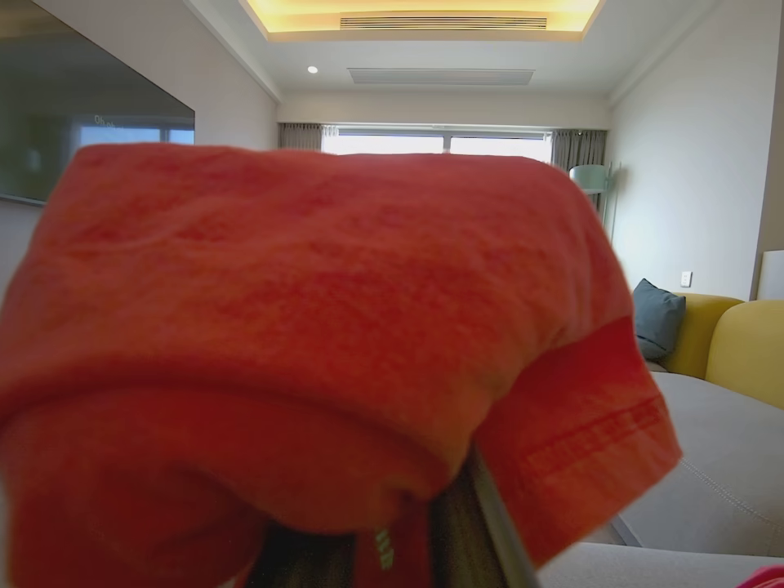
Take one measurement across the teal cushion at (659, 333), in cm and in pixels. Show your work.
True size ≈ 29.0 cm
Edges: (659, 289), (659, 359)
Size in pixels = 359 - 289 = 70 px
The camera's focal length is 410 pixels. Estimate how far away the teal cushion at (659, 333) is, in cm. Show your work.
Distance from the camera = focal length × true size / size in pixels = 410 × 29.0 / 70 = 169.9 cm
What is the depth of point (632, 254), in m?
2.69
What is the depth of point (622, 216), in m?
2.91
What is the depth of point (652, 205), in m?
2.48
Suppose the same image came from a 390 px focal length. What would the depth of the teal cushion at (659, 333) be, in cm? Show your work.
Distance from the camera = focal length × true size / size in pixels = 390 × 29.0 / 70 = 161.6 cm
